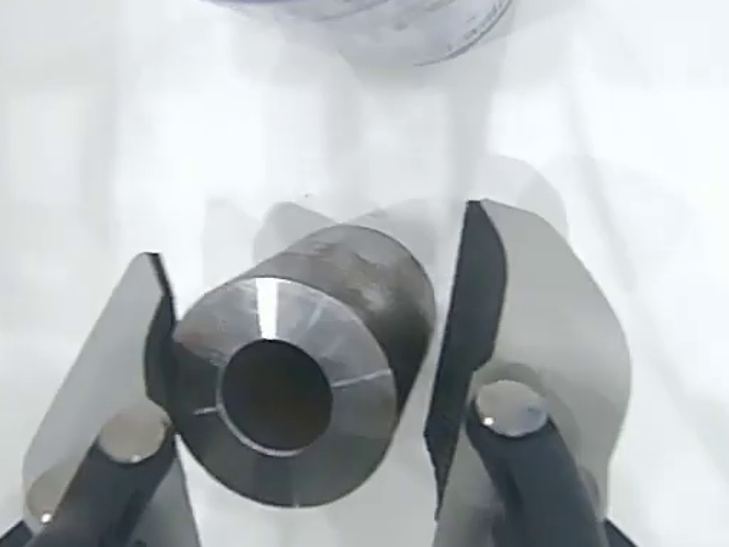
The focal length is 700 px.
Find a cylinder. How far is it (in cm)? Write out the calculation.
Pixel: (298, 362)
Edge pixels: (253, 268), (370, 474)
Span in pixels = sqrt((370 - 253)**2 + (474 - 268)**2) = 237 px
Physical span ~ 3.4 cm
Depth = focal length * physical span / span in pixels = 700 * 3.4 / 237 = 10.0 cm
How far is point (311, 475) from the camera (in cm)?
10.0
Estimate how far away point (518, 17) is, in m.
0.13
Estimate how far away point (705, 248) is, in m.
0.13
